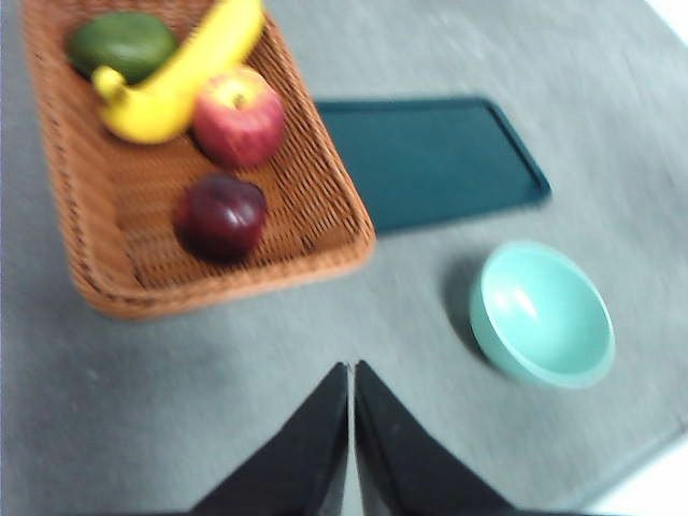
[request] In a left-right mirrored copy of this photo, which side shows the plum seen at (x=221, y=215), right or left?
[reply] right
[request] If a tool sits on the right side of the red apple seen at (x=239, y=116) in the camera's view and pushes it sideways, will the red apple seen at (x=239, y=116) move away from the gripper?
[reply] yes
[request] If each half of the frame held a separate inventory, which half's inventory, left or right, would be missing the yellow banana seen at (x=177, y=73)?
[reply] right
